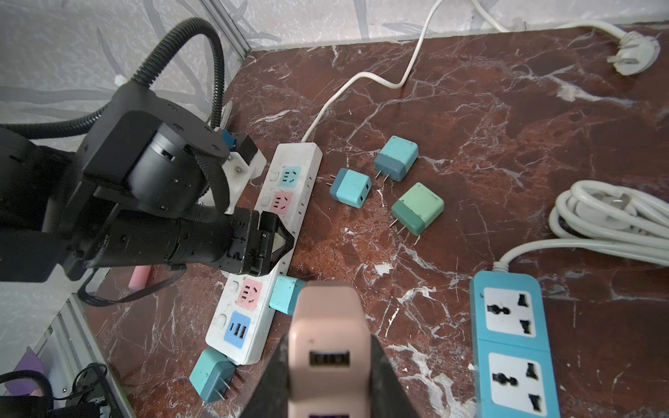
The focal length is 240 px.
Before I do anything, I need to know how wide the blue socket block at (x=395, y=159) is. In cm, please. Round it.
4

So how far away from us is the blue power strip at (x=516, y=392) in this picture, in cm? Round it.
18

